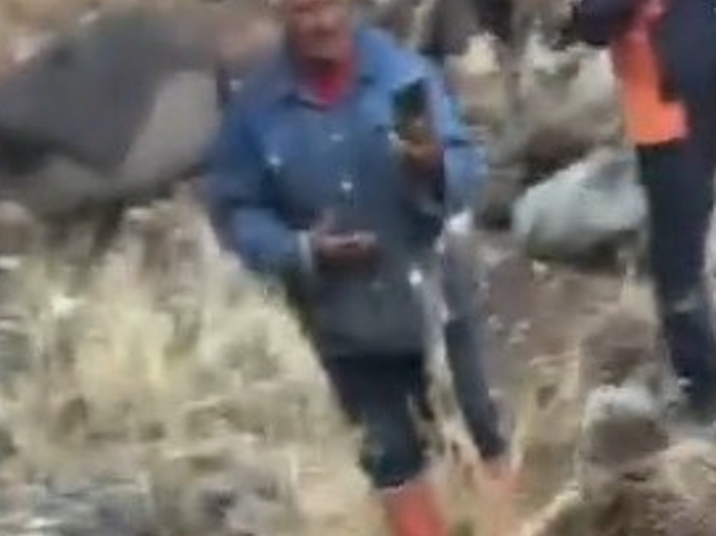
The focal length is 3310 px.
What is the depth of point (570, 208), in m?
8.031
